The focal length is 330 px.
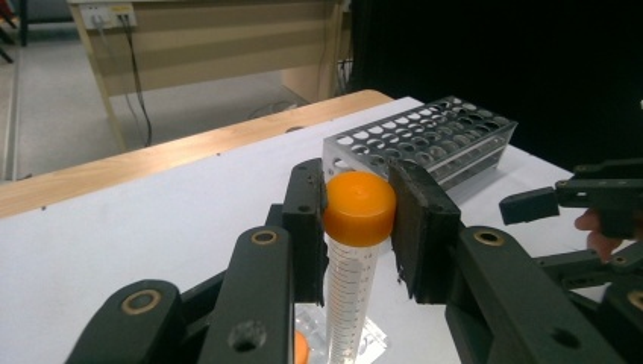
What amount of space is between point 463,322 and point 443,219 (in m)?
0.02

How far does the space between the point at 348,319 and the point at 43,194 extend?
43.3cm

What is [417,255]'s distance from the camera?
80mm

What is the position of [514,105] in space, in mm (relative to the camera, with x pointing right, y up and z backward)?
(585, 232, -990)

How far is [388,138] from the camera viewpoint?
1.209 feet

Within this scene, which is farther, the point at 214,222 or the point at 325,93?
the point at 325,93

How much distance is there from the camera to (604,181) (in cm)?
23.3

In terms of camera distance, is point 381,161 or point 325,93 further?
point 325,93

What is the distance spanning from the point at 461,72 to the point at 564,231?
880 millimetres

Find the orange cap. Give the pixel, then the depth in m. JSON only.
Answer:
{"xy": [360, 207], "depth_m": 0.096}

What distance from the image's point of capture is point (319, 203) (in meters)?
0.09

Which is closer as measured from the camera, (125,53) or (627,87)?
(627,87)

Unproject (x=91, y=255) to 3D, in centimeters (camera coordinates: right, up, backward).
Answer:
(-21.6, -6.9, -30.6)

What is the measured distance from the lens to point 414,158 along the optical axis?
1.110 feet

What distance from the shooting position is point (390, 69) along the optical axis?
1.41 metres

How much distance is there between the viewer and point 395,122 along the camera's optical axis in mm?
402

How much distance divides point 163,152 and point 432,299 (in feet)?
1.58

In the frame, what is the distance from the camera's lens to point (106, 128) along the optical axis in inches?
72.59
